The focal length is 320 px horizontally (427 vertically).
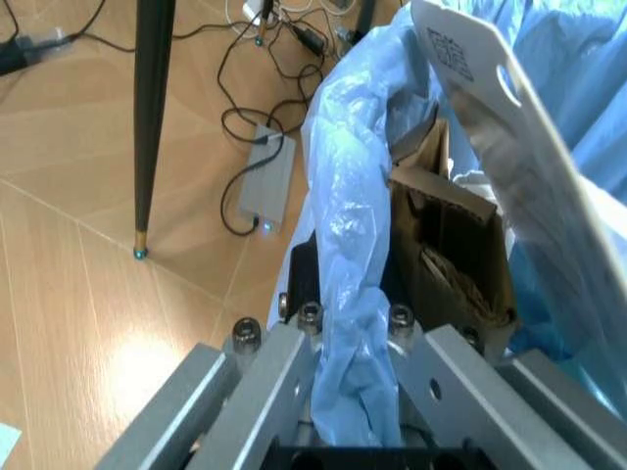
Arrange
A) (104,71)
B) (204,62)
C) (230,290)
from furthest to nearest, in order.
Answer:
(204,62) > (104,71) > (230,290)

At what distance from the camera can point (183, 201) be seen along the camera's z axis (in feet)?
2.91

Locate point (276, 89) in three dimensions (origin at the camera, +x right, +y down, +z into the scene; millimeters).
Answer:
(-129, -401, 1164)

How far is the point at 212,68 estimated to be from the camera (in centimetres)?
109.8

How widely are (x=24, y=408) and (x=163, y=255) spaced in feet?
1.13

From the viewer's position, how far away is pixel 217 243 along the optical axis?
87.8 centimetres

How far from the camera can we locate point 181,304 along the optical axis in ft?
2.59

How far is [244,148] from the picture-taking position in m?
1.02

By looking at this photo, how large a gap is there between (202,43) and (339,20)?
0.63m

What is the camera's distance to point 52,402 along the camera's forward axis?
64.0cm

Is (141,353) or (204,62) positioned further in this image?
(204,62)

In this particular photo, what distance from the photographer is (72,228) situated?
76.8 cm

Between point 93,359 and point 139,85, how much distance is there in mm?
480

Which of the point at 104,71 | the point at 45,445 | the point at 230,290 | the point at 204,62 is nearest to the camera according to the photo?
the point at 45,445

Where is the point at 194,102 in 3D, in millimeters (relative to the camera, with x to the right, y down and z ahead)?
(-378, -322, 1023)

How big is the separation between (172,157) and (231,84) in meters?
0.31

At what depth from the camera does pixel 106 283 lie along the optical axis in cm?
75.0

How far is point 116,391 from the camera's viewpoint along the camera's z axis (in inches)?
26.79

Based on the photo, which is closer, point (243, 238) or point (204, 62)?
point (243, 238)

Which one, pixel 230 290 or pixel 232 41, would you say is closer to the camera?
pixel 230 290

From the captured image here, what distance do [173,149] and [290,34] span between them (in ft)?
2.12

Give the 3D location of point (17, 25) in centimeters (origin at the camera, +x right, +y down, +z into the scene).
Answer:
(-83.3, -44.4, 90.1)

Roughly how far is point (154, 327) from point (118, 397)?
128 mm
